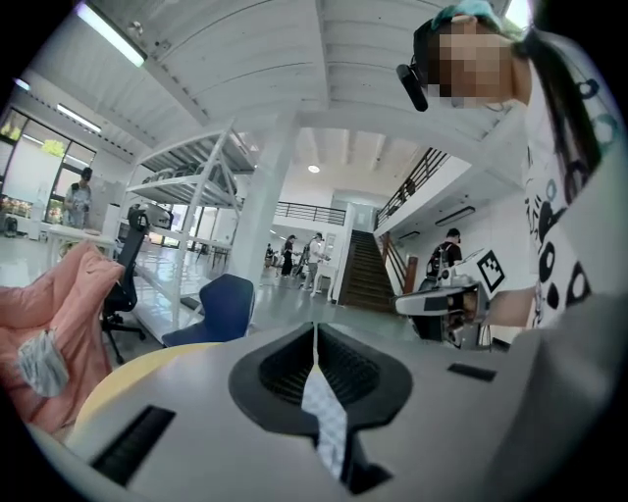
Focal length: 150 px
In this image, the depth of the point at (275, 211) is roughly 57.4 in.
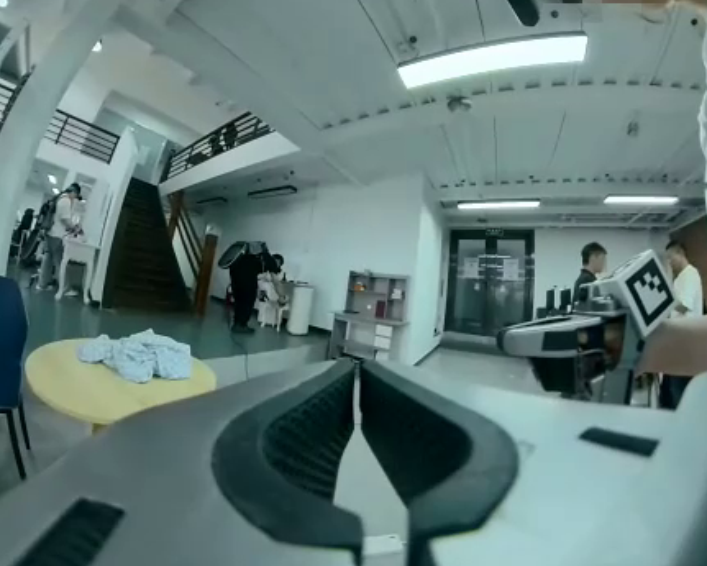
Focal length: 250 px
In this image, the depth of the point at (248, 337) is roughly 118.3 in.
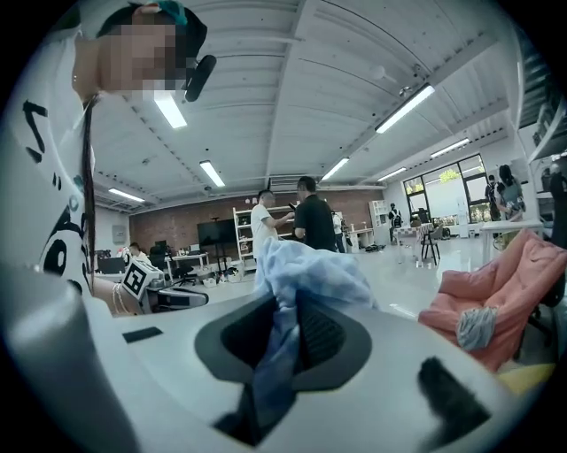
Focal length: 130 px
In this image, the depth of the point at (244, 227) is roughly 158.7 in.
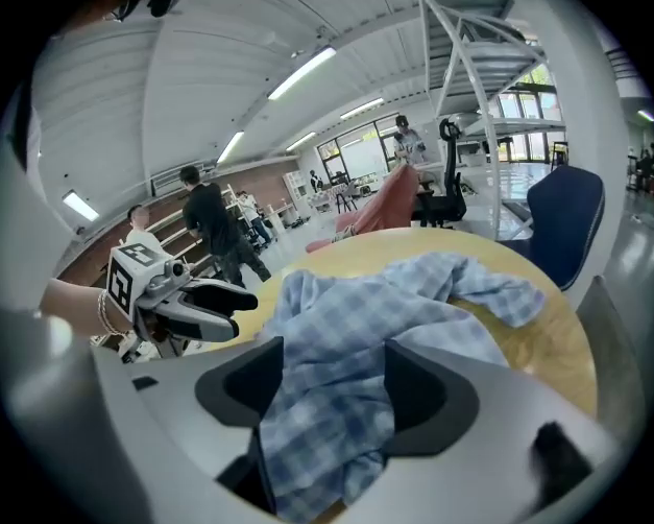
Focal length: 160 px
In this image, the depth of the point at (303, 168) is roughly 218.6 in.
